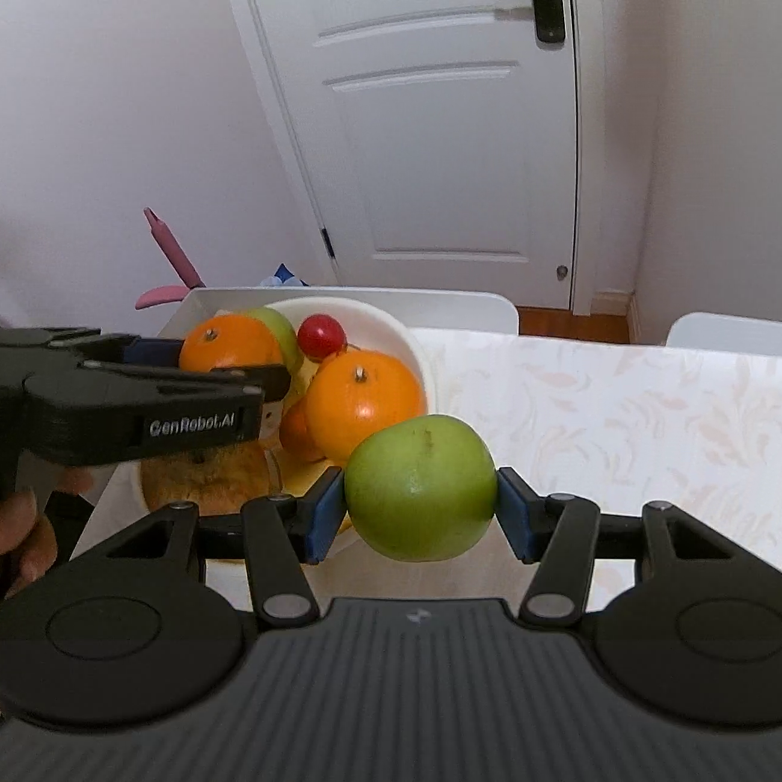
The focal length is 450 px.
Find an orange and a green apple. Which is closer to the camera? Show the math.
Orange: at (366, 392), depth ≈ 20.1 cm
Green apple: at (422, 482), depth ≈ 11.5 cm
Compare the depths: 11.5 < 20.1
Answer: green apple
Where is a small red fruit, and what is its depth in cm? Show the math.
Location: (322, 335)
Opposite edges: (299, 347), (340, 324)
Size in the image = √((340 − 299)² + (347 − 324)²) = 47 px
Real size ≈ 3.1 cm
Depth = focal length × real size ÷ size in the image = 450 × 3.1 ÷ 47 = 29.7 cm
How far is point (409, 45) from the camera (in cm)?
84.2
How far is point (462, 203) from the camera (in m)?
1.163
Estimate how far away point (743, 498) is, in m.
0.199
